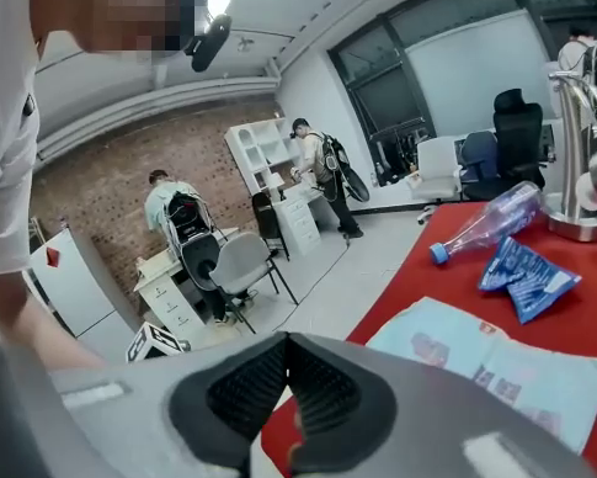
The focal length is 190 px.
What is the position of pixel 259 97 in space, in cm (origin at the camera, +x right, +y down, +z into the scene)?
(-61.5, -231.8, 258.4)

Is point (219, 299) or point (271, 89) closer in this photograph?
point (219, 299)

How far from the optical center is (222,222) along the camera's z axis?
7.671 feet

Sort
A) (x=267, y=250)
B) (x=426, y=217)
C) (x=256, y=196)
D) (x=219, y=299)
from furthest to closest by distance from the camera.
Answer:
(x=256, y=196)
(x=426, y=217)
(x=219, y=299)
(x=267, y=250)

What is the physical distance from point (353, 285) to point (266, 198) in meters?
1.44

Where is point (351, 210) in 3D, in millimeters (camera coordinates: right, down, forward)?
(883, -482, 3033)

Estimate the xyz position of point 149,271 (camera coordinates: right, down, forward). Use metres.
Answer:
(-1.434, 0.314, 1.468)

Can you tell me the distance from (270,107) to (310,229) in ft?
7.14

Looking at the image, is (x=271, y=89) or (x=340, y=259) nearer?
(x=340, y=259)

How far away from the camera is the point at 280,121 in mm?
2540

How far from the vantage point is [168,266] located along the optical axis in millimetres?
1558

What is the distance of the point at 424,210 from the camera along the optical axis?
2057 mm

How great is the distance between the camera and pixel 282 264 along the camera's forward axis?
237.4 cm

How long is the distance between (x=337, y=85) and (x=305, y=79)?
515 mm

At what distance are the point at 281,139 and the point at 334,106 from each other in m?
0.90

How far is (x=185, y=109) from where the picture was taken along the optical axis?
1925 mm

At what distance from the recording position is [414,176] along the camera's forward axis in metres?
1.95

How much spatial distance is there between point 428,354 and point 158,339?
0.33 meters

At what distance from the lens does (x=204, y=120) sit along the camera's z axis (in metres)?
2.11

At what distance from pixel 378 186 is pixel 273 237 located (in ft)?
5.44

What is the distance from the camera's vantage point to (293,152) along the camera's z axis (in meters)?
2.73

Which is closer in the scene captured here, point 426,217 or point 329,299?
point 329,299

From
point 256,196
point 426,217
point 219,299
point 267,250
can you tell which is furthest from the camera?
point 256,196
